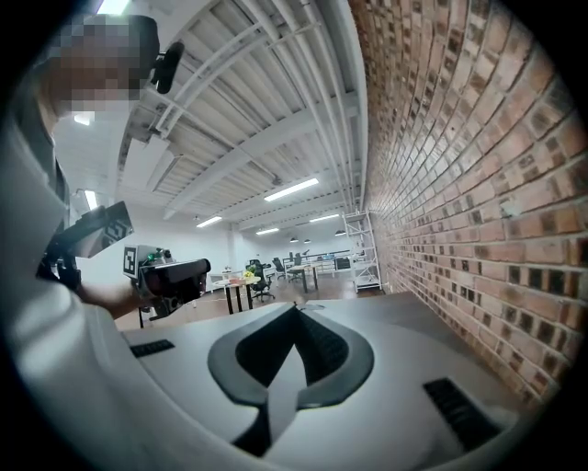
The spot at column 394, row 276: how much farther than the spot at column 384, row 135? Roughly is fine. Approximately 0.7 metres
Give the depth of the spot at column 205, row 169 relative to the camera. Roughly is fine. Approximately 2.4 metres
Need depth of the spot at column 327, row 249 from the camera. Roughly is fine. Approximately 5.0 metres
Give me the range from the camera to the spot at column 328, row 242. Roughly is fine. Approximately 5.0 metres
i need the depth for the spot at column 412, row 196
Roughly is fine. Approximately 0.8 metres
